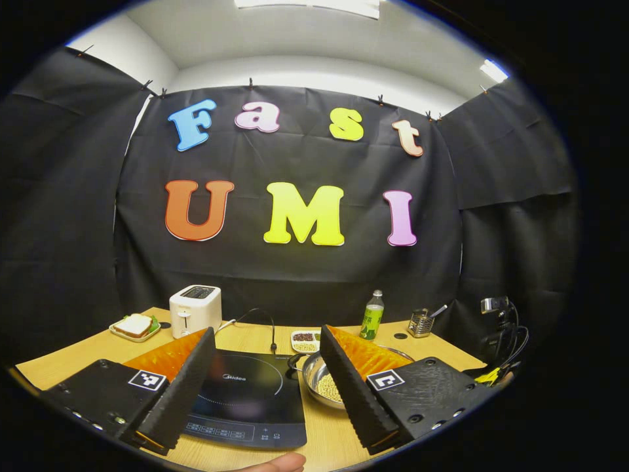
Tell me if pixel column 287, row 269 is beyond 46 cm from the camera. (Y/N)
Y

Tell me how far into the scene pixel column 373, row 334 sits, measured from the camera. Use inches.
22.7 in

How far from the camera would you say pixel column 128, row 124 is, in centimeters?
59.4 cm

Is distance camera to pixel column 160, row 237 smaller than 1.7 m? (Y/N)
Y

